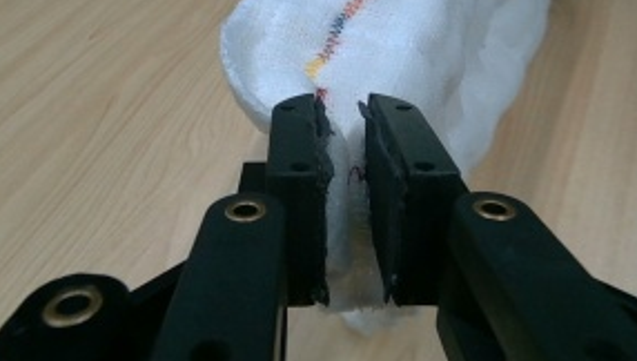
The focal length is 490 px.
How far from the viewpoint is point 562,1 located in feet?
1.083

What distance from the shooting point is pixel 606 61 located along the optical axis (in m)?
0.293

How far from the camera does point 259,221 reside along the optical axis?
2.92 inches

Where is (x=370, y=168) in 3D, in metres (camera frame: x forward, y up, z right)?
(0.109, 0.003, 0.012)

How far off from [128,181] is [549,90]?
25.0cm

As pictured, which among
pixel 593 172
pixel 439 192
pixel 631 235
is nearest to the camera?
pixel 439 192

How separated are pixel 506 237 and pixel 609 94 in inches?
10.09

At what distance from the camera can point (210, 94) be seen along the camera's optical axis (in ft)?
1.006

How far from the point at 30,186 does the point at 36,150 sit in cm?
2.7

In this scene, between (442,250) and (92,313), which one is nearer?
(92,313)

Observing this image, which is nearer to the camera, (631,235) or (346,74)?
(346,74)

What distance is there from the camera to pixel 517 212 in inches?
3.02

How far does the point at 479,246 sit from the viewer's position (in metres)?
0.070

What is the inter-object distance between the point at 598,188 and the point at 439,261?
196mm

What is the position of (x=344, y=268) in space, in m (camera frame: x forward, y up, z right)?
(0.105, -0.019, 0.005)

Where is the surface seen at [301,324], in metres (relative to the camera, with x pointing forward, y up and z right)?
(0.218, -0.063, -0.008)

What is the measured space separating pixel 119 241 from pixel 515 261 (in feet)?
0.740

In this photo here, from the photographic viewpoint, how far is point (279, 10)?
14.0cm

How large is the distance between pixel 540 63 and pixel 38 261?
0.307 metres

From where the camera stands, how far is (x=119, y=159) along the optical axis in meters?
0.282

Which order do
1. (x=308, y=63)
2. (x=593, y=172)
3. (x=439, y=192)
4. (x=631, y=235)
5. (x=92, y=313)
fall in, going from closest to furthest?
(x=92, y=313) < (x=439, y=192) < (x=308, y=63) < (x=631, y=235) < (x=593, y=172)

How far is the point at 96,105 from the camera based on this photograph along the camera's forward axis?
0.311 metres

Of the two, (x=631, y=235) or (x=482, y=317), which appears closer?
(x=482, y=317)
